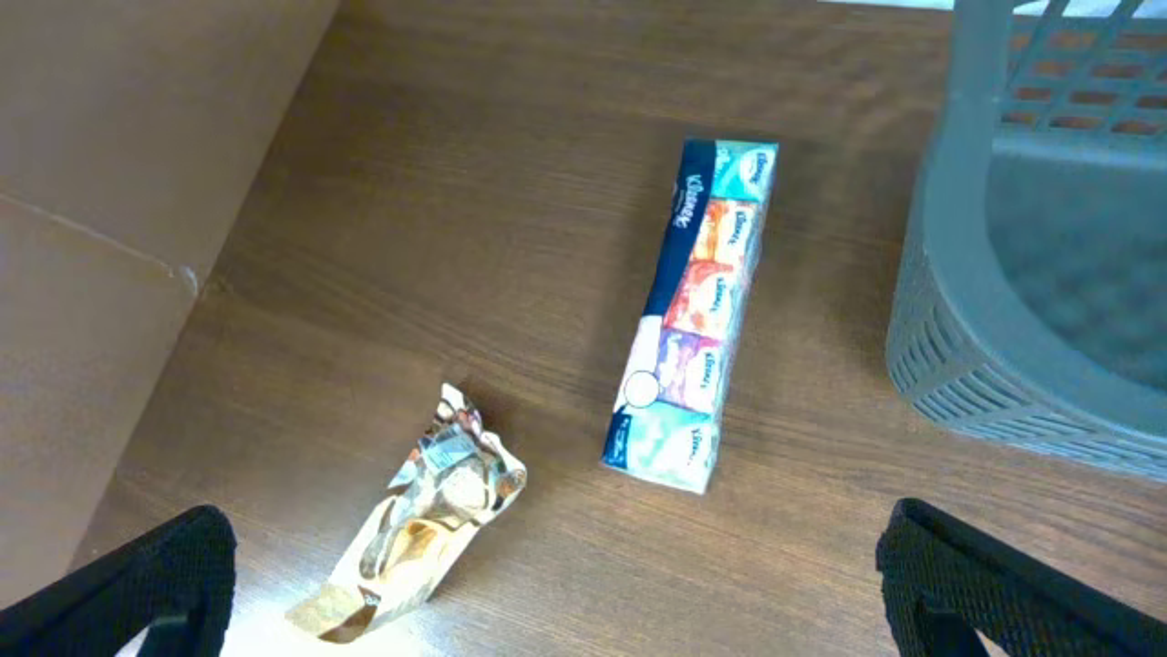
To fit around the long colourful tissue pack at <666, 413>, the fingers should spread 2.6 in.
